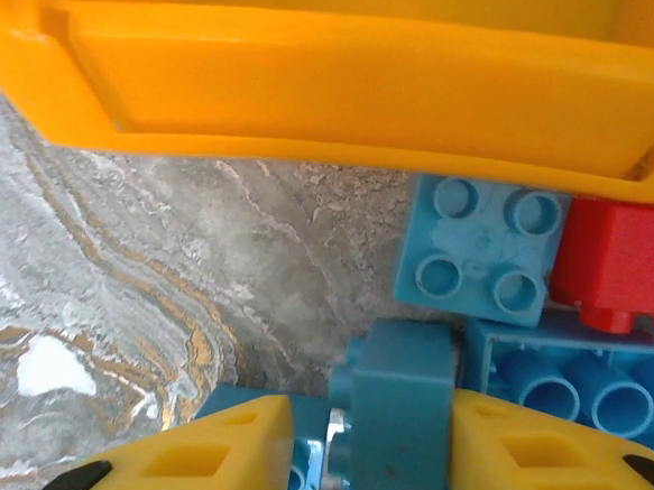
To land on the red lego seen at [632, 260], should the orange bin seen at [574, 84] move up or down on screen? down
In a straight line, is the blue brick seen at [482, 240] more than 0.1 m from where the gripper's fingertips are? Yes or no? no
Taking the red lego seen at [632, 260] as the fixed target, in which direction, right or left, must the blue brick seen at [482, 240] travel within the frame? right
